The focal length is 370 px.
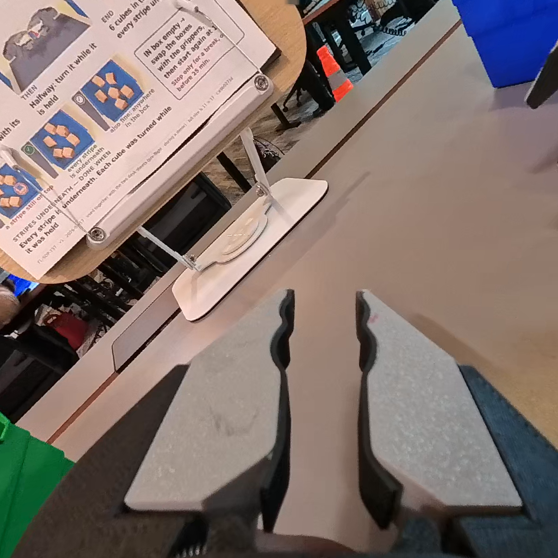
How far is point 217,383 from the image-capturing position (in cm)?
8.8

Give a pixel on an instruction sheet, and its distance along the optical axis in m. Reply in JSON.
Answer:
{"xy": [43, 66], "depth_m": 0.342}

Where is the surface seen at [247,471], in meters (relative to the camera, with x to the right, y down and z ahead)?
(-0.005, 0.036, 0.065)

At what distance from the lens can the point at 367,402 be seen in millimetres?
79

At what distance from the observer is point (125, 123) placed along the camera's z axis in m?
0.350

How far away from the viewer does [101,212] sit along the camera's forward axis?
33.9 centimetres

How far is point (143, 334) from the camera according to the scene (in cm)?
49.8

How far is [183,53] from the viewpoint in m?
0.355

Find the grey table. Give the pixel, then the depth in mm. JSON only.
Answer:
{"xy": [483, 267], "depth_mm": 205}

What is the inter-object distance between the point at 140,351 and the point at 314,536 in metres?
0.371

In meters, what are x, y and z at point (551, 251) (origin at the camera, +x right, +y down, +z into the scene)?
(0.145, -0.013, 0.182)

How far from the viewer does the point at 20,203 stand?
339 millimetres

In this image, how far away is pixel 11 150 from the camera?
34.2 centimetres
